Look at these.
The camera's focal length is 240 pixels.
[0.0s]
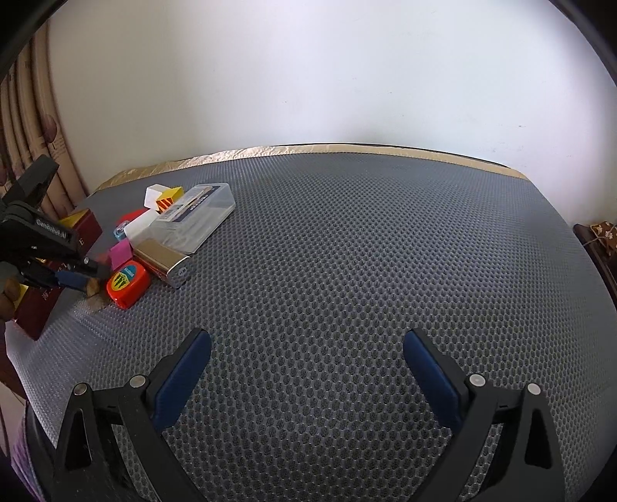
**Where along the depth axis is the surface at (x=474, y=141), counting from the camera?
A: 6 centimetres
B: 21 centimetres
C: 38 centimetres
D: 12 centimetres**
C

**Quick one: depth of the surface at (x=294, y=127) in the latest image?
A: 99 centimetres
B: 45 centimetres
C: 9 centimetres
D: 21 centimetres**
B

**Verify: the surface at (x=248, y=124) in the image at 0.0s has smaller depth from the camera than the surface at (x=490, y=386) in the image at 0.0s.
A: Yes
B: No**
B

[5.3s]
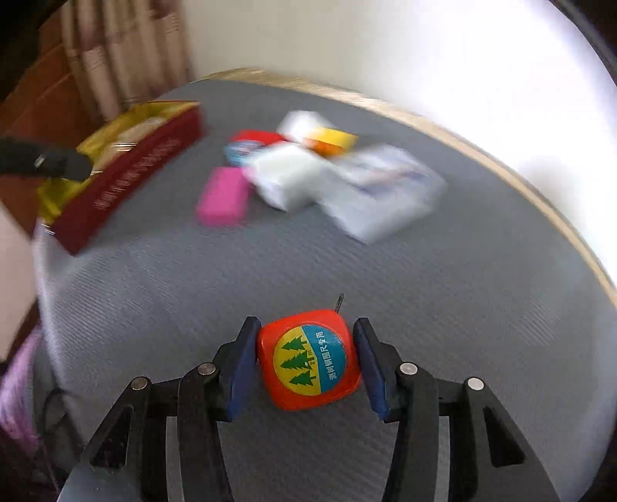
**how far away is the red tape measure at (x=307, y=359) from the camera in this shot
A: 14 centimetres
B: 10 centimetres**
B

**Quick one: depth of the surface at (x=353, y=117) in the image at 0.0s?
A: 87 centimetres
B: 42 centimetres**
B

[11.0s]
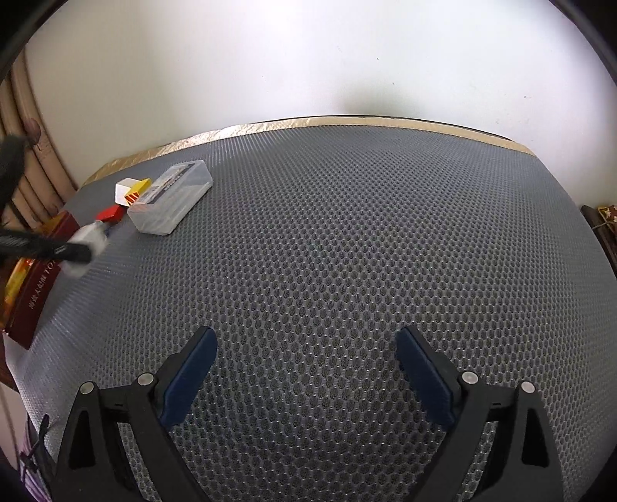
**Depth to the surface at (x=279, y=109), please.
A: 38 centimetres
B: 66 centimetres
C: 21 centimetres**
A

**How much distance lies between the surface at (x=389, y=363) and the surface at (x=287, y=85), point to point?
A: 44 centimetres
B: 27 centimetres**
A

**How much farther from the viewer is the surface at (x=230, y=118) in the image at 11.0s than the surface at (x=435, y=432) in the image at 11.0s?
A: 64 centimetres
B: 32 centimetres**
B

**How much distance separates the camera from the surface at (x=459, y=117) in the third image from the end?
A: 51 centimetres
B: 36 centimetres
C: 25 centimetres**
B

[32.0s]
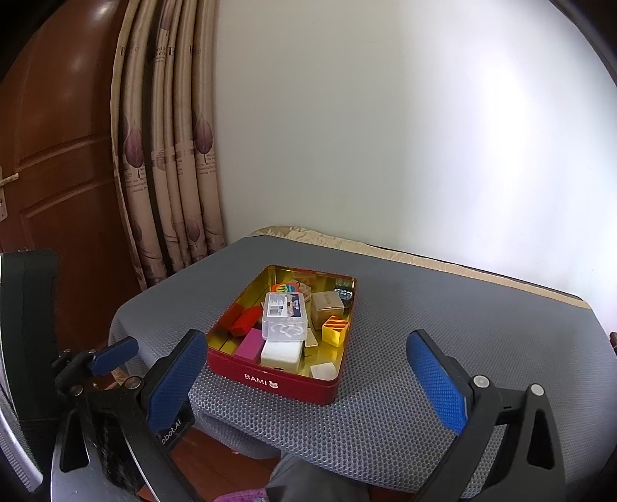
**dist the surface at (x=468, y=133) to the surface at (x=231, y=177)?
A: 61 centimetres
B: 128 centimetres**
A

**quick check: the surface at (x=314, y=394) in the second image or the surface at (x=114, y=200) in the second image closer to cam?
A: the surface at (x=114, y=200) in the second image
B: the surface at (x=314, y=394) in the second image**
B

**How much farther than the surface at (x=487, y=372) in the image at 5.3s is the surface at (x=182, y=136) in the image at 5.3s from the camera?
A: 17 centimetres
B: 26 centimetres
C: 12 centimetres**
C

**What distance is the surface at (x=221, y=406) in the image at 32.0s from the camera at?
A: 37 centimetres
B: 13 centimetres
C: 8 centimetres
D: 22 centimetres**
D

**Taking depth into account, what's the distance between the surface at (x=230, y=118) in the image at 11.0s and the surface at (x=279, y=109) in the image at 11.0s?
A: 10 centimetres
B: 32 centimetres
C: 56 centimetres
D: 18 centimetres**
A

